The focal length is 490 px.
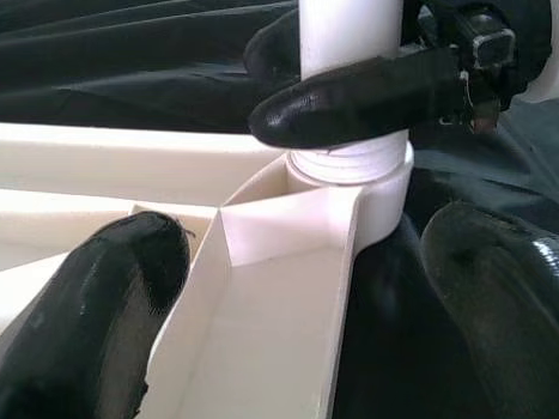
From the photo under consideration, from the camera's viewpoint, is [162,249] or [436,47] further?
[436,47]

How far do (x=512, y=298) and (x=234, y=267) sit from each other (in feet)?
0.48

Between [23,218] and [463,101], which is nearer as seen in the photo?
[463,101]

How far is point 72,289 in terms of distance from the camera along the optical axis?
0.07 meters

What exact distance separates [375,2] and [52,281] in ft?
0.47

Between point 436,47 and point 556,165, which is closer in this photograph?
point 436,47

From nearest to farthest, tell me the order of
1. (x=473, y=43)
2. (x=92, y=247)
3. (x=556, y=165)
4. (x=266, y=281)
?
(x=92, y=247) → (x=473, y=43) → (x=266, y=281) → (x=556, y=165)

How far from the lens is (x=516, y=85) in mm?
161

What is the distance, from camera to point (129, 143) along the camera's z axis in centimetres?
24.7

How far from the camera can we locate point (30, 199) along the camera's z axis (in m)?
0.22

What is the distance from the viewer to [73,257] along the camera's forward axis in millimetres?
74

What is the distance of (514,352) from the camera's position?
7.1 centimetres

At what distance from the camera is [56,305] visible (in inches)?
2.47

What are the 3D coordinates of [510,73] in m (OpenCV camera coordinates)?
(0.074, -0.044, 0.157)

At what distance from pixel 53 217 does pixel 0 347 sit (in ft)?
0.56

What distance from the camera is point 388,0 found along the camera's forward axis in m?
0.17

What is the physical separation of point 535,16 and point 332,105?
69 millimetres

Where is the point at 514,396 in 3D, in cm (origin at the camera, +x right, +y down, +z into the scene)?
(3.4, 2.7, 7.1)

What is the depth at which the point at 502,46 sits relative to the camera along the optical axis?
0.478 feet

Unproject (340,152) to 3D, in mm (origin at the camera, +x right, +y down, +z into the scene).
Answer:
(24, -22, 192)

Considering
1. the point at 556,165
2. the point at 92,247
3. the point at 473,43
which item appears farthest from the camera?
the point at 556,165

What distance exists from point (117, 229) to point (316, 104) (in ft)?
0.32

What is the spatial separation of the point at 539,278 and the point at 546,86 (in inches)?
5.06
